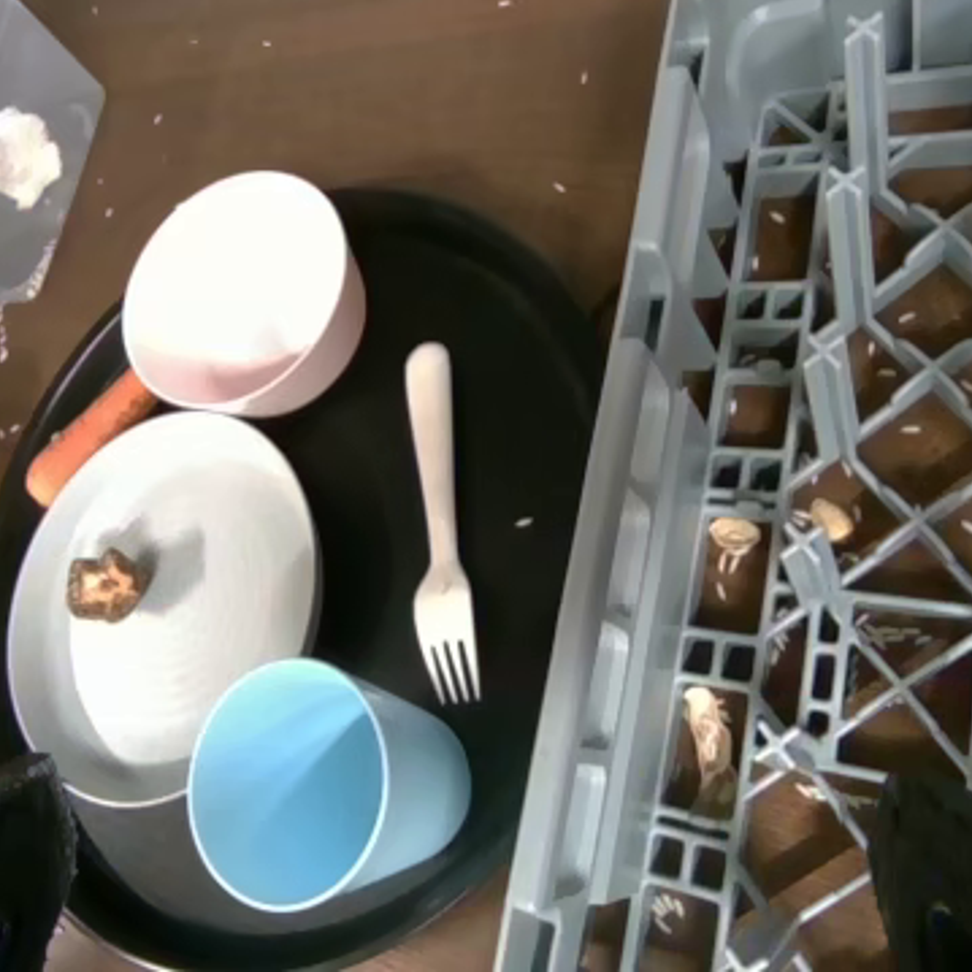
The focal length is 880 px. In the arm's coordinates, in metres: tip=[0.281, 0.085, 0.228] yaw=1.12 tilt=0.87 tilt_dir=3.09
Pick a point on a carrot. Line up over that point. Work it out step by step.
Carrot: at (82, 434)
Spot straight below the gripper: (743, 810)
Offset right in the picture ≈ -0.315 m
Offset up in the picture ≈ 0.182 m
Picture right, in the arm's axes = (cos(yaw), sin(yaw)) = (cos(1.12), sin(1.12)) = (0.436, 0.900)
Picture up, in the arm's axes = (-sin(yaw), cos(yaw)) = (-0.900, 0.436)
Move = offset right × picture right + offset up × picture up = -0.315 × (0.436, 0.900) + 0.182 × (-0.900, 0.436) = (-0.301, -0.204) m
Goal = tip + move = (0.281, 0.085) + (-0.301, -0.204) = (-0.020, -0.119) m
Distance to move = √((-0.301)² + (-0.204)²) = 0.364 m
Lined up before moving (within 0.02 m)? 0.364 ≥ 0.02, so no
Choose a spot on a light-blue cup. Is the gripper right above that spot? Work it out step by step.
Light-blue cup: at (331, 781)
Spot straight below the gripper: (743, 810)
Offset right in the picture ≈ -0.152 m
Offset up in the picture ≈ 0.010 m
Picture right, in the arm's axes = (cos(yaw), sin(yaw)) = (cos(1.12), sin(1.12)) = (0.436, 0.900)
Picture up, in the arm's axes = (-sin(yaw), cos(yaw)) = (-0.900, 0.436)
Move = offset right × picture right + offset up × picture up = -0.152 × (0.436, 0.900) + 0.010 × (-0.900, 0.436) = (-0.075, -0.132) m
Goal = tip + move = (0.281, 0.085) + (-0.075, -0.132) = (0.206, -0.047) m
Distance to move = √((-0.075)² + (-0.132)²) = 0.152 m
Lined up (within 0.02 m)? 0.152 ≥ 0.02, so no
